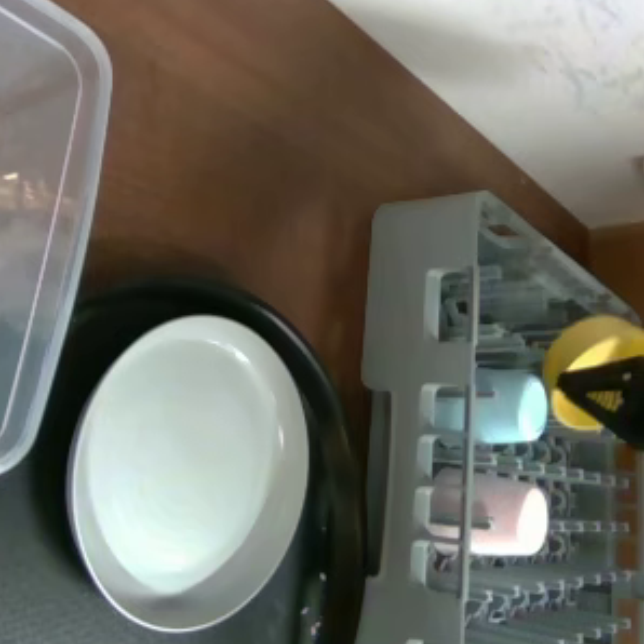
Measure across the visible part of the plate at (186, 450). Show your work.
Real size ≈ 18.6 cm
Opposite edges: (188, 318), (188, 629)
Size in the image = 629 − 318 = 311 px
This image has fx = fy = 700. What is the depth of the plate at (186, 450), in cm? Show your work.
Depth = focal length × real size / size in the image = 700 × 18.6 / 311 = 41.9 cm
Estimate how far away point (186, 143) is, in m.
0.475
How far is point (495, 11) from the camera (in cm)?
62.0
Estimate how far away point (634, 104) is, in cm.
74.9
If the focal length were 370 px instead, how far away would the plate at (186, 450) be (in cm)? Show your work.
Depth = focal length × real size / size in the image = 370 × 18.6 / 311 = 22.1 cm
